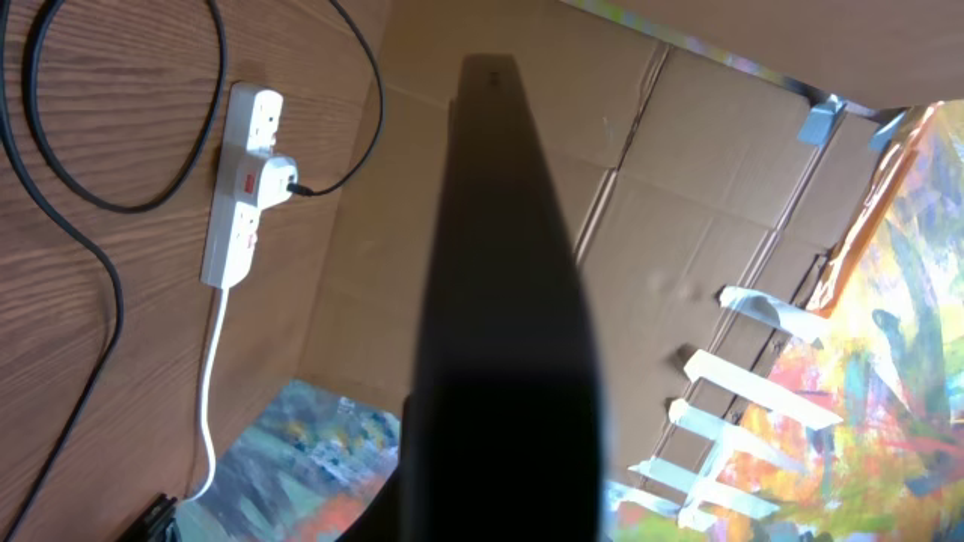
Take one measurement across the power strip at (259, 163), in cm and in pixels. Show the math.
Actual span ≈ 20.4 cm
Opposite edges: (240, 281), (271, 90)
Span in pixels = √((271 - 240)² + (281 - 90)²) = 193 px
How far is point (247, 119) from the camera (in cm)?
44.4
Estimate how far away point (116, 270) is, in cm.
37.5
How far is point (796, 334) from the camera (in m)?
0.904
